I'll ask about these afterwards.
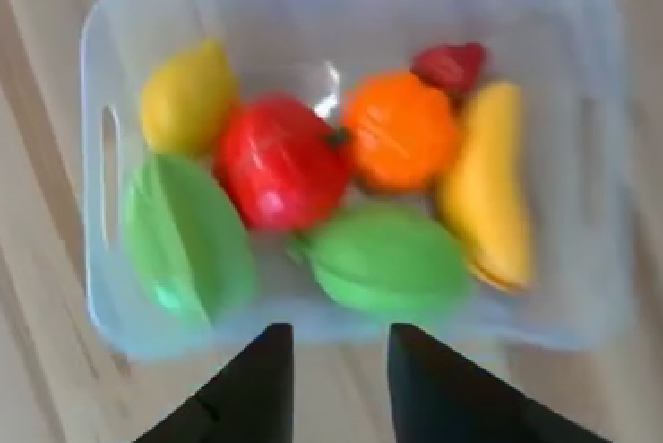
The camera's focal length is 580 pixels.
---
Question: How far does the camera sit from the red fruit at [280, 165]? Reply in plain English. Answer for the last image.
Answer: The red fruit at [280, 165] sits about 23.5 cm away.

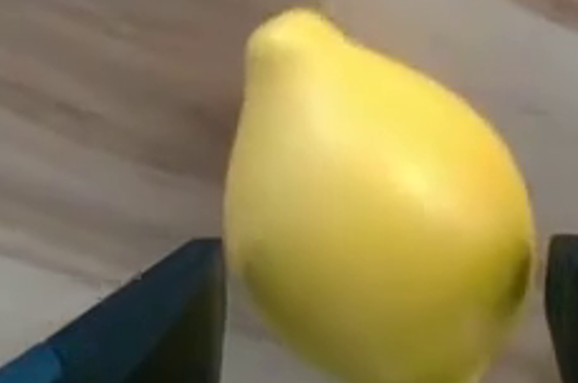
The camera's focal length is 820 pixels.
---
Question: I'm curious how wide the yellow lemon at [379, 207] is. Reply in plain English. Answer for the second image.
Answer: Just about 4.7 cm.

